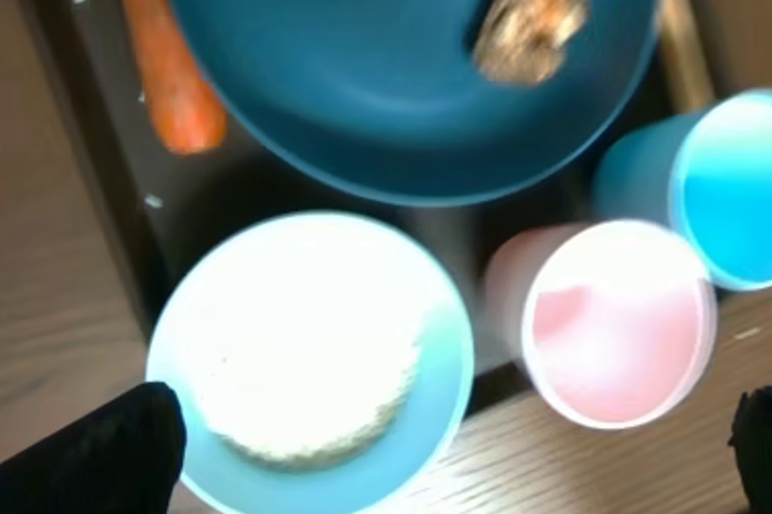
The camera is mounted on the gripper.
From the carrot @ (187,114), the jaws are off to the right as seen in the photo.
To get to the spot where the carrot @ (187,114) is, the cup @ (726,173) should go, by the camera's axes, 225 mm to the left, 21 mm up and 50 mm back.
